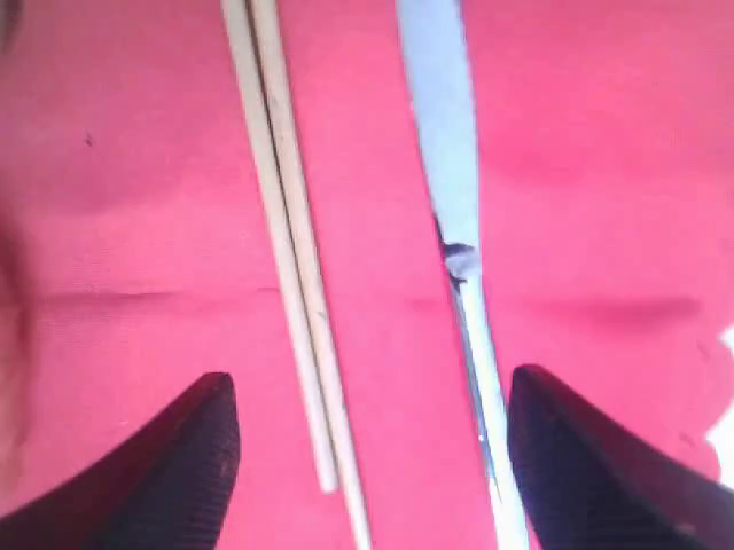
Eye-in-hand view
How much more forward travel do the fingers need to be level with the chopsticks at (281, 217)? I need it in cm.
Approximately 5.9 cm.
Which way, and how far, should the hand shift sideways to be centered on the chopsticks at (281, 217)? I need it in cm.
Left by 2.6 cm.
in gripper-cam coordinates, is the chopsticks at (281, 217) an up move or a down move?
Up.
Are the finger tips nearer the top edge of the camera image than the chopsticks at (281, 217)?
No.
